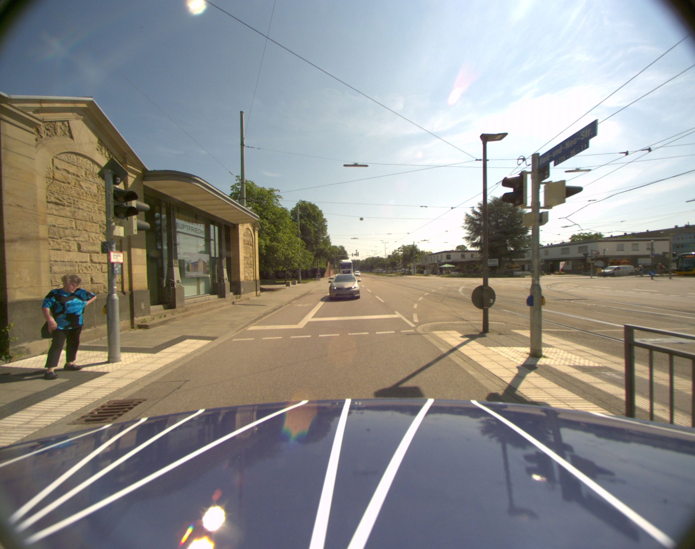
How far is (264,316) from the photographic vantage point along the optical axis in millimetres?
9373

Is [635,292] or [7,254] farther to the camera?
[635,292]

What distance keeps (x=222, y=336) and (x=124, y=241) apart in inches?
139

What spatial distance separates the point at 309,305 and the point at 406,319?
609 centimetres

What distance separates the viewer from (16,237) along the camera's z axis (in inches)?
171

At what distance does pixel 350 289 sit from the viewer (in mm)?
14363

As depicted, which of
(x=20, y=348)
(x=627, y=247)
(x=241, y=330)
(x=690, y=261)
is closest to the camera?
(x=20, y=348)

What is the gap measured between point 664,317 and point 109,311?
16.5 m

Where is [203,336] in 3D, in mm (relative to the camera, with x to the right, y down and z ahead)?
(-3880, 1583, 6524)

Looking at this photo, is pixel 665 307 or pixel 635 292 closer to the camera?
pixel 665 307

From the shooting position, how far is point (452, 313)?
9344 millimetres

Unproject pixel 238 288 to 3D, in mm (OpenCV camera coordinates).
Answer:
(-5814, 596, 12865)

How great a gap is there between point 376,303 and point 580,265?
6601 centimetres

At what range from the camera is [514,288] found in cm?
1935

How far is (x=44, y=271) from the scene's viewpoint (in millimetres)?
4732

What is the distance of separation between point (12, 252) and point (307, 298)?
40.0ft

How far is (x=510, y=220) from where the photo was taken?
176 feet

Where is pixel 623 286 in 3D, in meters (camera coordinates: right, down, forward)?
(22.73, 0.77, 20.18)

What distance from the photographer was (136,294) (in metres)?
8.02

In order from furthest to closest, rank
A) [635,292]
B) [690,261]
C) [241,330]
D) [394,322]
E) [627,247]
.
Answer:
[627,247] → [690,261] → [635,292] → [394,322] → [241,330]

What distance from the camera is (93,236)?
3902mm

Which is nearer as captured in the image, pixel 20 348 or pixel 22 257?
pixel 20 348

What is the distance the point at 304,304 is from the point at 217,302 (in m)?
4.09
